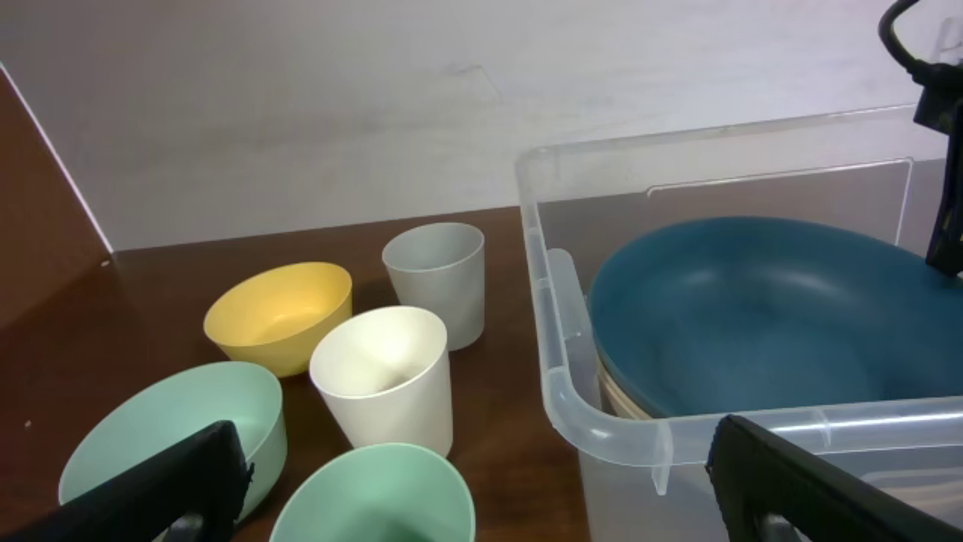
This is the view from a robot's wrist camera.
If the robot collected items in top-down order as shown in the photo, which of the green cup at (385, 496) or the cream-white cup at (379, 360) would be collected later?
Answer: the green cup
Would it be wrong to say the part of the yellow bowl at (268, 321) is in the left half of the picture?
Answer: no
If this picture were rotated 90 degrees clockwise, which of the green cup at (385, 496) or the cream-white cup at (379, 360) would be further left?
Answer: the green cup
